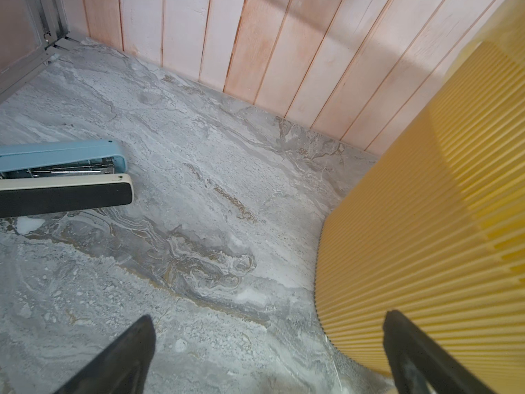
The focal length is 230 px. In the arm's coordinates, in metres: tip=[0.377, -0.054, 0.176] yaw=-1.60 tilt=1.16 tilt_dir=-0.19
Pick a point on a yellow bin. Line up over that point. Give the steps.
Yellow bin: at (447, 241)
Going straight down, the gripper lands at: (204, 363)
Gap right in the picture: about 0.110 m
Gap up in the picture: about 0.046 m
Picture right, in the arm's axes = (cos(yaw), sin(yaw)) = (cos(-1.60), sin(-1.60)) = (-0.029, -1.000)
Picture up, in the arm's axes = (-sin(yaw), cos(yaw)) = (1.000, -0.029)
Move = gap right * picture right + gap up * picture up = 0.110 * (-0.029, -1.000) + 0.046 * (1.000, -0.029) = (0.043, -0.111) m
Target = tip + move = (0.377, -0.054) + (0.043, -0.111) = (0.420, -0.165) m
Length of the move = sqrt(0.043^2 + (-0.111)^2) = 0.119 m
Lined up before moving (within 0.02 m)? 0.119 >= 0.02, so no
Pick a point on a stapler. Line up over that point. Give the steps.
Stapler: at (39, 178)
Going straight down, the gripper lands at: (204, 363)
Gap right in the picture: about -0.177 m
Gap up in the picture: about 0.128 m
Picture right, in the arm's axes = (cos(yaw), sin(yaw)) = (cos(-1.60), sin(-1.60)) = (-0.029, -1.000)
Picture up, in the arm's axes = (-sin(yaw), cos(yaw)) = (1.000, -0.029)
Move = gap right * picture right + gap up * picture up = -0.177 * (-0.029, -1.000) + 0.128 * (1.000, -0.029) = (0.133, 0.173) m
Target = tip + move = (0.377, -0.054) + (0.133, 0.173) = (0.510, 0.119) m
Length of the move = sqrt(0.133^2 + 0.173^2) = 0.218 m
Lined up before moving (within 0.02 m)? 0.218 >= 0.02, so no
